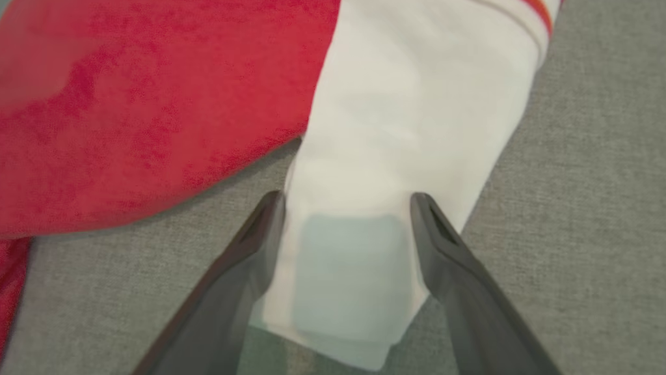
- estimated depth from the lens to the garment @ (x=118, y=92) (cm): 11.7
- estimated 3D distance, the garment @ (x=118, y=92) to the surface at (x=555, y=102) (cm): 16.9
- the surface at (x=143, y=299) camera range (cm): 11.6
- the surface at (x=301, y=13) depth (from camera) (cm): 11.1
